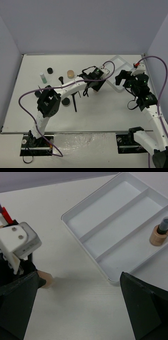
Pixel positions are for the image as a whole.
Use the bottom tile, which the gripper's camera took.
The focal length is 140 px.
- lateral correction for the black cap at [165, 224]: 7.2 in right
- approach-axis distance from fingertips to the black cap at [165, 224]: 6.3 in
